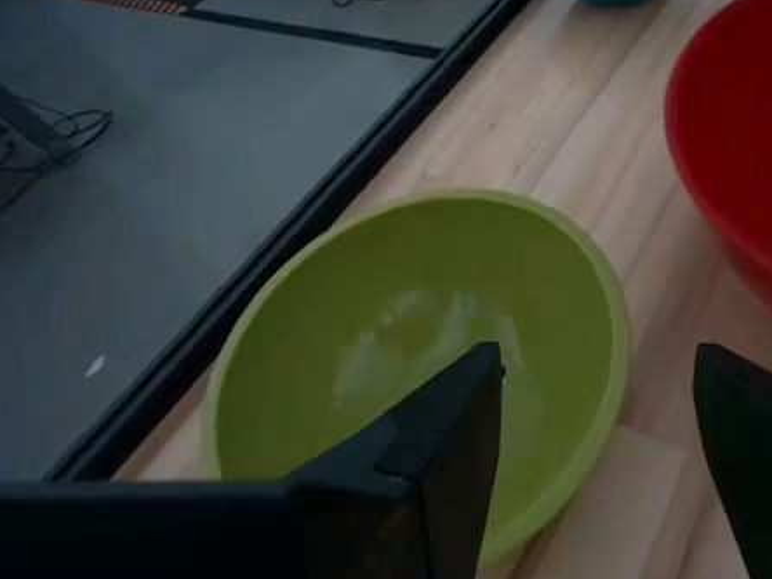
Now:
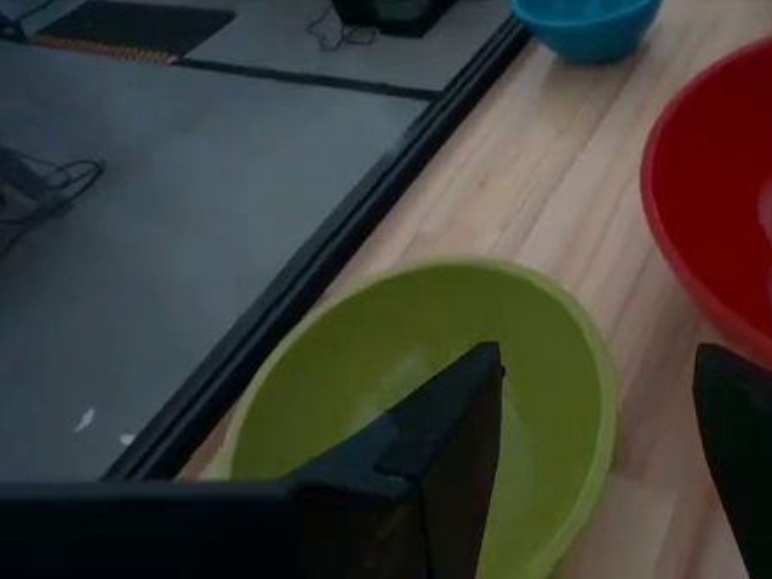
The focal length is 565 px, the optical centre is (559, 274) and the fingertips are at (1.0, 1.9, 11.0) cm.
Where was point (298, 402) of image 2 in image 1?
[290, 337]
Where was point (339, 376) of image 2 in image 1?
[336, 312]
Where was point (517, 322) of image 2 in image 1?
[528, 260]
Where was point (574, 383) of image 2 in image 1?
[587, 323]
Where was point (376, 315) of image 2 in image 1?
[376, 250]
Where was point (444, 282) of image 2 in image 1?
[450, 217]
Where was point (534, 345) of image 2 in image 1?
[546, 284]
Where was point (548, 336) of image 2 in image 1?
[561, 273]
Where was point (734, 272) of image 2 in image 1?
[761, 211]
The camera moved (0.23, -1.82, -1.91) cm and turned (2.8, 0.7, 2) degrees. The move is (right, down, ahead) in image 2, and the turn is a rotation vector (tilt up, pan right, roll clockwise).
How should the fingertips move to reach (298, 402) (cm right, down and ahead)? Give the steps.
In image 1: (290, 337)
Lens distortion: small
With the camera's turn undone = (290, 337) rotated by (-2.8, -0.7, -2) degrees = (282, 375)
Parallax in y = 375 − 402 = -27 px
Pixels from centre = 375 − 274 = 101 px
Depth = (focal length × move down − pixels from centre × move ahead) ÷ parallax = (565 × (-1.82) − 101 × (-1.91)) ÷ (-27) = (-1028.3 − (-192.91)) ÷ (-27) = -835.39 ÷ (-27) = 30.9 cm
Right of the camera = (x − centre x) × depth ÷ focal length = (298 − 559) × 30.9 ÷ 565 = -14.3 cm
Down from the camera = (y − centre y) × depth ÷ focal length = (402 − 274) × 30.9 ÷ 565 = 7.0 cm
From the fingertips = (right, down, depth) − fingertips = (-14.3, 7.0, 30.9) − (1.0, 1.9, 11.0) = (-15.3, 5.1, 19.9) cm
If I closed now, would that point be between the fingertips? no
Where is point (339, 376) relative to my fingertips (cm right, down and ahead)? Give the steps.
In image 1: (336, 312)
Lens distortion: small
With the camera's turn undone = (336, 312) rotated by (-2.8, -0.7, -2) degrees = (329, 348)
Parallax in y = 348 − 376 = -28 px
Pixels from centre = 348 − 274 = 74 px
Depth = (focal length × move down − pixels from centre × move ahead) ÷ parallax = (565 × (-1.82) − 74 × (-1.91)) ÷ (-28) = (-1028.3 − (-141.34)) ÷ (-28) = -886.96 ÷ (-28) = 31.7 cm
Right of the camera = (x − centre x) × depth ÷ focal length = (339 − 559) × 31.7 ÷ 565 = -12.3 cm
Down from the camera = (y − centre y) × depth ÷ focal length = (376 − 274) × 31.7 ÷ 565 = 5.7 cm
From the fingertips = (right, down, depth) − fingertips = (-12.3, 5.7, 31.7) − (1.0, 1.9, 11.0) = (-13.3, 3.8, 20.7) cm
If I closed now, would that point be between the fingertips? no
